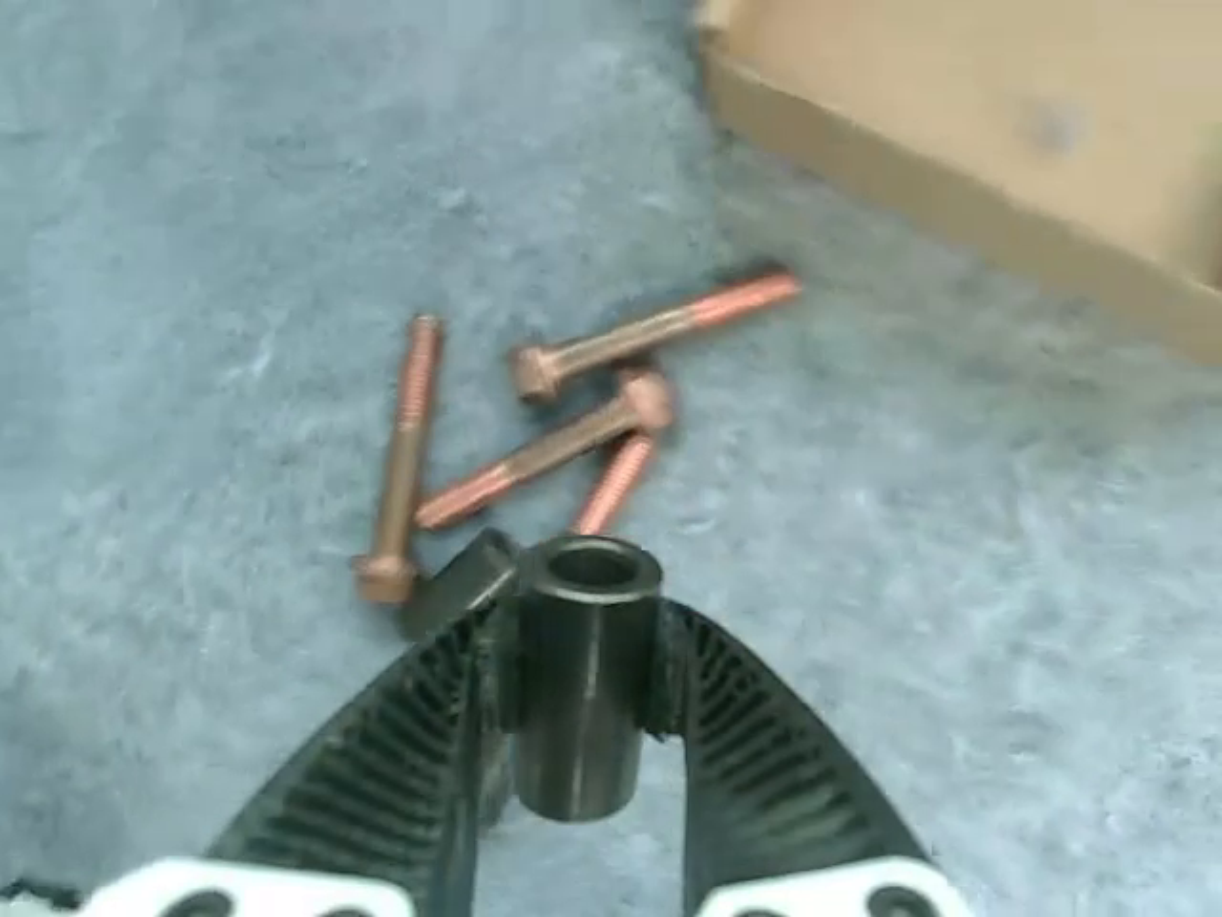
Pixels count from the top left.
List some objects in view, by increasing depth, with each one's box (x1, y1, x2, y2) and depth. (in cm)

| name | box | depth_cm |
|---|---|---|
| cardboard box | [699, 0, 1222, 363] | 20.3 |
| copper bolt | [416, 371, 674, 529] | 20.7 |
| copper bolt | [510, 271, 802, 401] | 21.3 |
| copper bolt | [571, 432, 657, 535] | 21.7 |
| copper bolt | [353, 315, 443, 604] | 22.2 |

